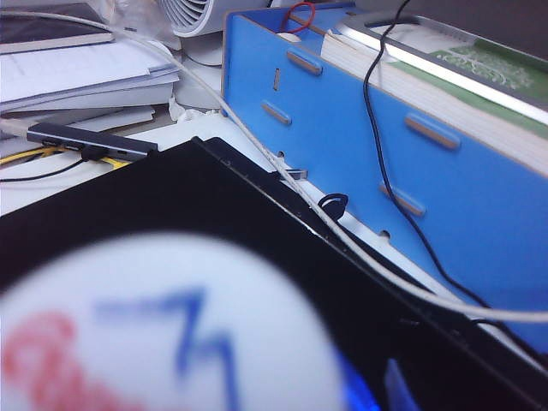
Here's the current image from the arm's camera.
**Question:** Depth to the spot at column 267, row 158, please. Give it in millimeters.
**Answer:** 382 mm.

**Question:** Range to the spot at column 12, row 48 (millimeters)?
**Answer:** 449 mm.

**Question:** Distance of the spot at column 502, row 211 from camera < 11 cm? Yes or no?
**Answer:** No.

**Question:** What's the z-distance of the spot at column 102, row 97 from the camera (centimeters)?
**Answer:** 45.9 cm.

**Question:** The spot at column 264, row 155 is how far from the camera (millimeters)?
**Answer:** 385 mm.

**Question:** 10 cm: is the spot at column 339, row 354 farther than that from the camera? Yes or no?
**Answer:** Yes.

